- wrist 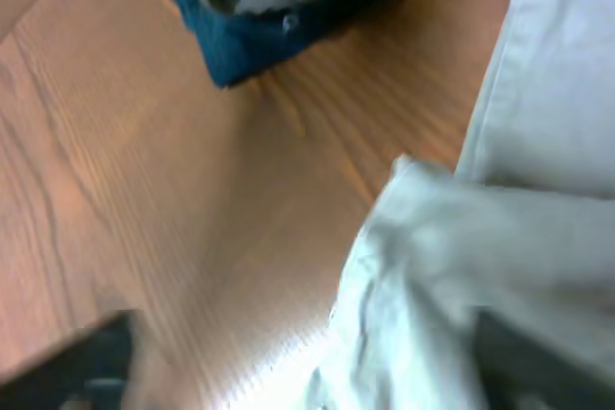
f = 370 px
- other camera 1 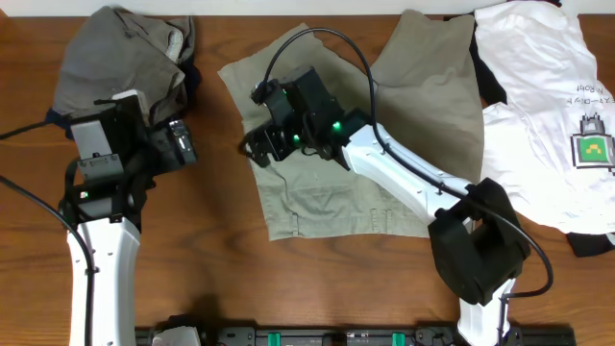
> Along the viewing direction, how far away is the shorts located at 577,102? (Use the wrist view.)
Approximately 0.204 m.
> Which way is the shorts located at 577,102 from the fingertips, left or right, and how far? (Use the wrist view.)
Right 0.154 m.
